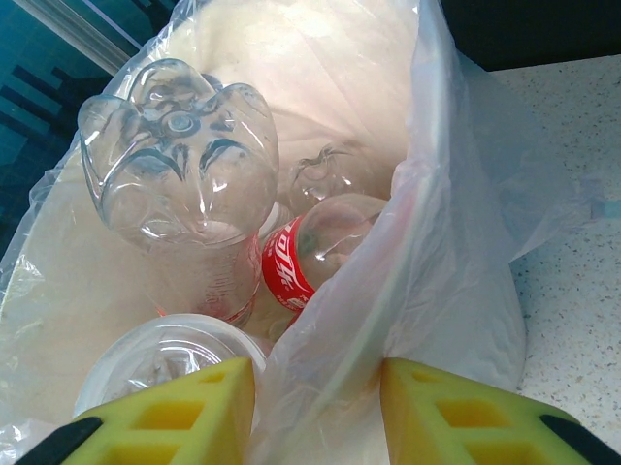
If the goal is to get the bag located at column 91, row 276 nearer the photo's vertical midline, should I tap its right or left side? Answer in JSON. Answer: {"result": "left"}
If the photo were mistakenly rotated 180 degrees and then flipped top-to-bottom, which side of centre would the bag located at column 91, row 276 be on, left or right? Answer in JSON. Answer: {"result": "right"}
